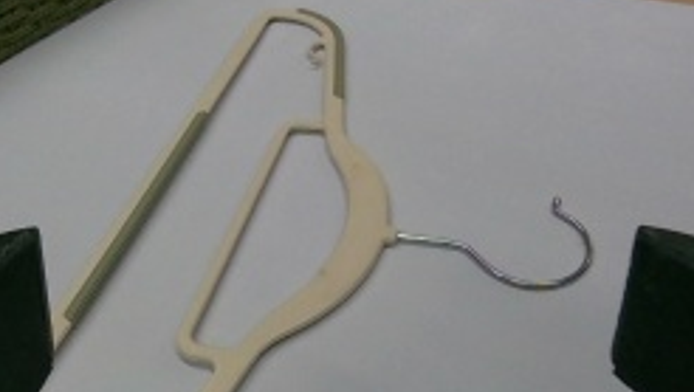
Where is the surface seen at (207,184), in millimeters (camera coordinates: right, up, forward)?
(-72, 6, 307)

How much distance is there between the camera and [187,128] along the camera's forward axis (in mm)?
335

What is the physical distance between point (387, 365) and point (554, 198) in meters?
0.110

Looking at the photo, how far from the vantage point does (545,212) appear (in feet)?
0.904

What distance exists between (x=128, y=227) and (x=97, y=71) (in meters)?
0.175

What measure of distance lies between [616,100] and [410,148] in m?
0.109

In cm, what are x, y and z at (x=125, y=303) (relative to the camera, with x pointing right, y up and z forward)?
(-9.5, -4.6, 25.3)

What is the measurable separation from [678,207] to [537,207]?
55 mm

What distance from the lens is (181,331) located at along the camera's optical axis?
0.236 meters

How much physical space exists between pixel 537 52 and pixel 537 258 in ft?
0.534

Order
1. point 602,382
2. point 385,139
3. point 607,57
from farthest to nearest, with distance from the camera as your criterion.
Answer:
point 607,57
point 385,139
point 602,382

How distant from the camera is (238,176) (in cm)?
31.1

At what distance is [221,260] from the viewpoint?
0.866 feet

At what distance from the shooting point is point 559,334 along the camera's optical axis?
22.9cm

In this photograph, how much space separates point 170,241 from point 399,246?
0.104 meters

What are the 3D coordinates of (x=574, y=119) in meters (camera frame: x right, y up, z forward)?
(0.112, 0.038, 0.322)

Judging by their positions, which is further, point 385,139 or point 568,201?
point 385,139

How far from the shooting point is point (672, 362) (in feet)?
0.291

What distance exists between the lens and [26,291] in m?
0.078

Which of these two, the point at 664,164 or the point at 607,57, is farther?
the point at 607,57

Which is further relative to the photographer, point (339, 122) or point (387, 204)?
point (339, 122)

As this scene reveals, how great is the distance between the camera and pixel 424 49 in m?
0.388

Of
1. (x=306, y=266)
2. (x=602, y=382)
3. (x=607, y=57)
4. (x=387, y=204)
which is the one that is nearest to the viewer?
(x=602, y=382)
